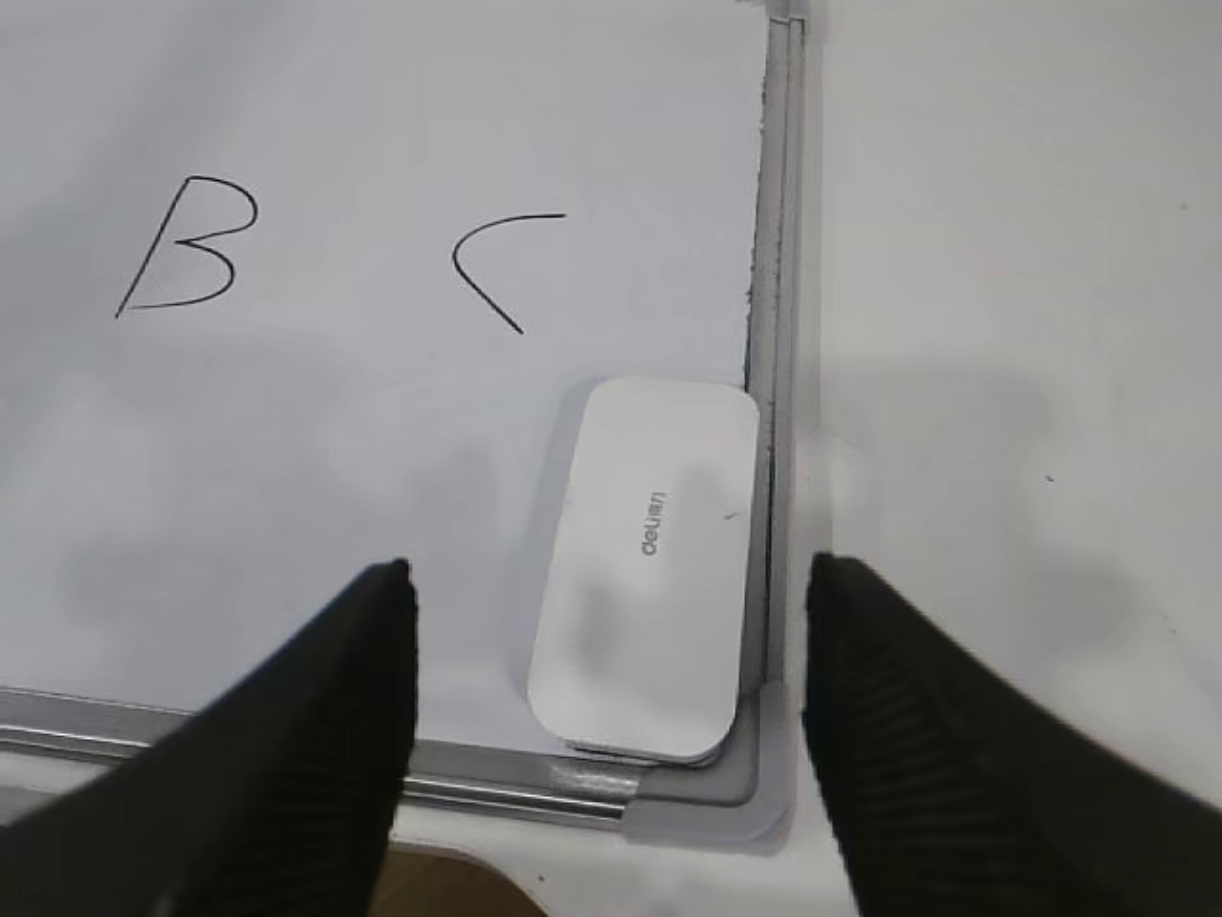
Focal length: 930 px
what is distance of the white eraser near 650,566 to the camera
0.29 m
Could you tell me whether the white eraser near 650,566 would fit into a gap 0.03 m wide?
no
